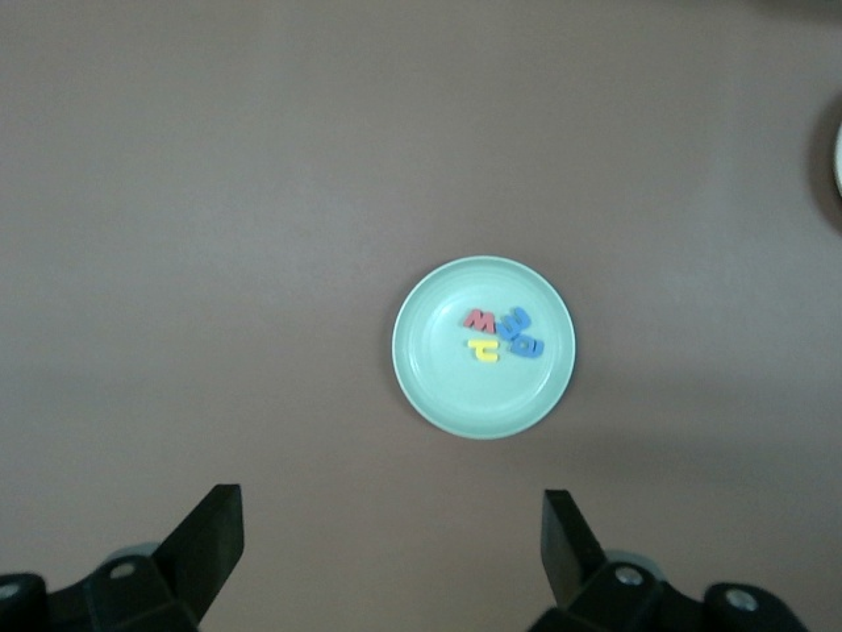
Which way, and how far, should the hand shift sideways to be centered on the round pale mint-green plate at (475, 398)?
Right: 6.7cm

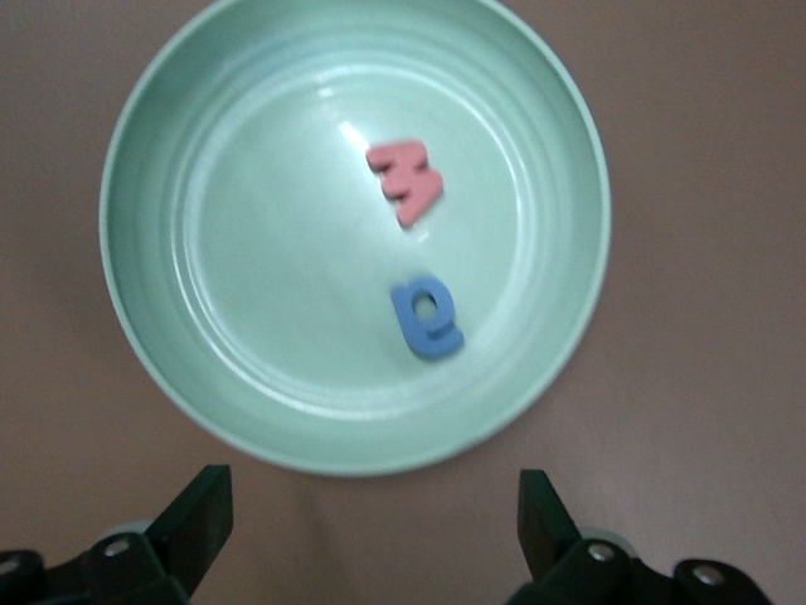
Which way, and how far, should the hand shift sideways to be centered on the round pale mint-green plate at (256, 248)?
Left: 5.4cm

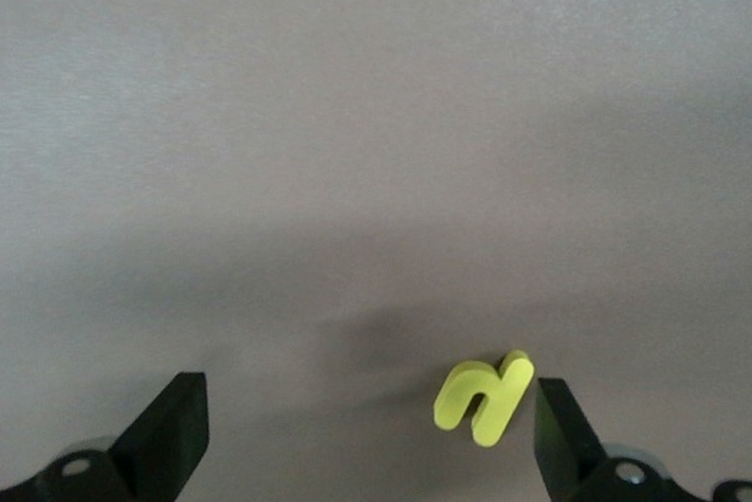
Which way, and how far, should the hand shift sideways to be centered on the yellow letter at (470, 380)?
Right: 3.1cm

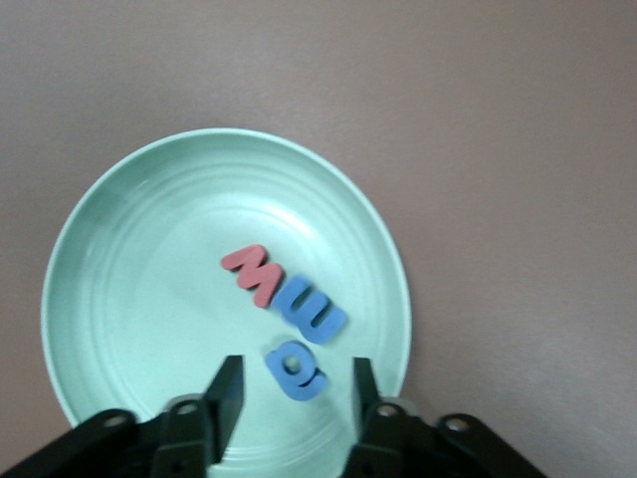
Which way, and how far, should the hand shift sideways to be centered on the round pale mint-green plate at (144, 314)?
Left: 9.4cm

